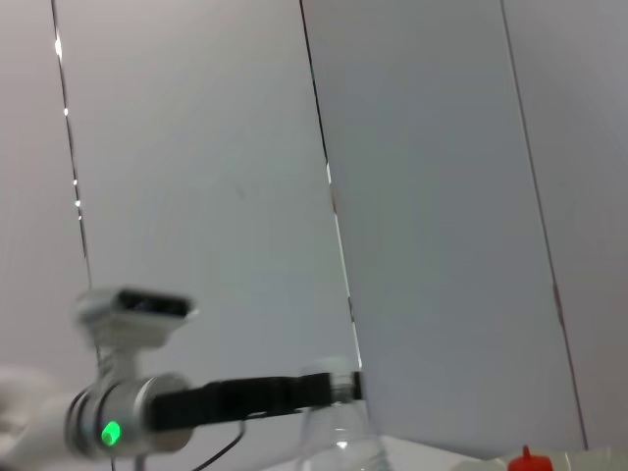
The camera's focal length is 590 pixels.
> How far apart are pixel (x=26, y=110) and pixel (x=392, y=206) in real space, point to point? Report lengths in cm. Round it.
53 centimeters
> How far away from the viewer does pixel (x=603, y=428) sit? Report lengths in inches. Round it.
25 inches
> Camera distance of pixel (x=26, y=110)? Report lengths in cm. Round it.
81 centimeters
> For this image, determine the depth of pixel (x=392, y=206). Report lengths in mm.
900 millimeters
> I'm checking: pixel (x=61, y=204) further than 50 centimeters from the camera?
yes
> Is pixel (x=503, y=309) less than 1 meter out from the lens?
yes
